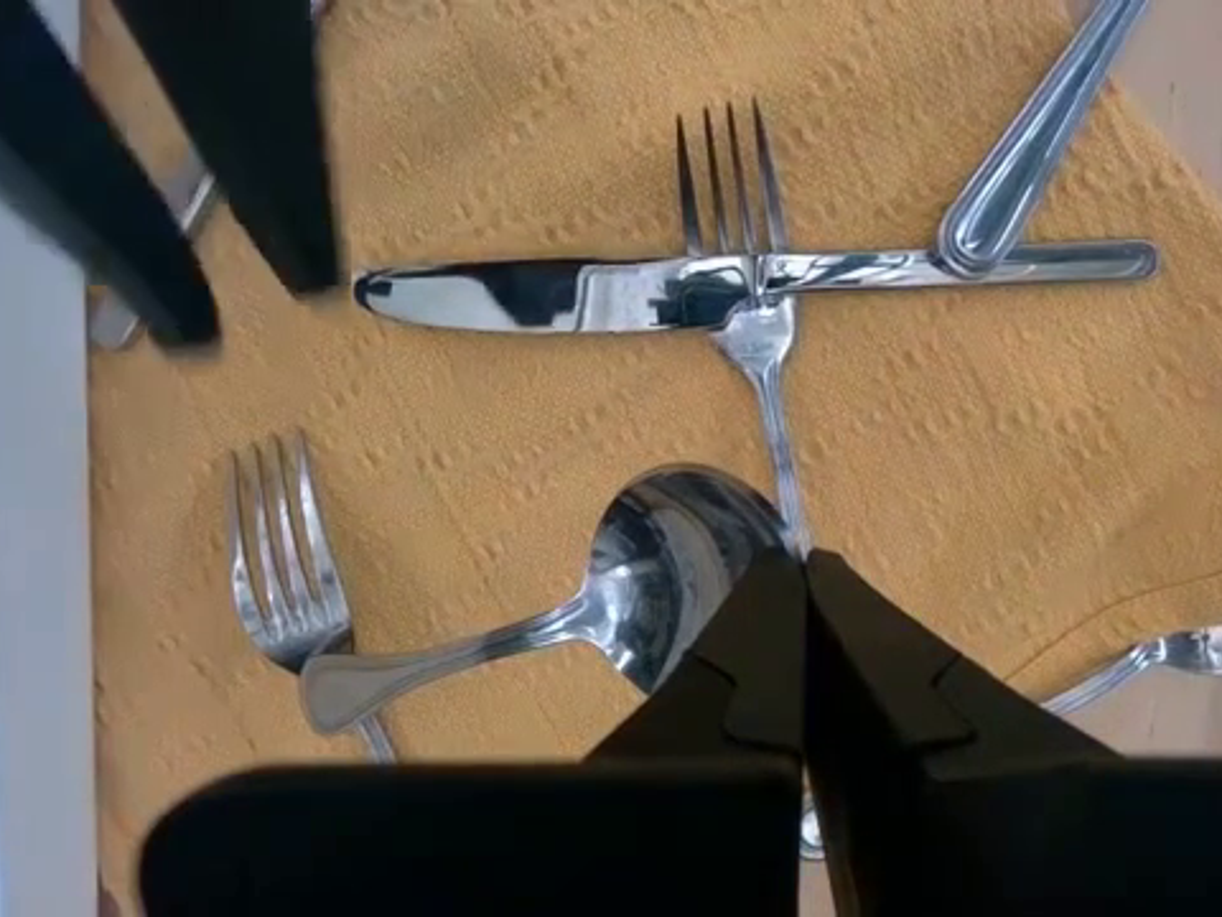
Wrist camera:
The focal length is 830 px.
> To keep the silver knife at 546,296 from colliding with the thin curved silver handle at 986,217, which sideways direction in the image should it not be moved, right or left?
right
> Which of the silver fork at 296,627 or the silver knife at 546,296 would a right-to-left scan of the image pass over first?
the silver knife
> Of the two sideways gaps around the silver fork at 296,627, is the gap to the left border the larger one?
no
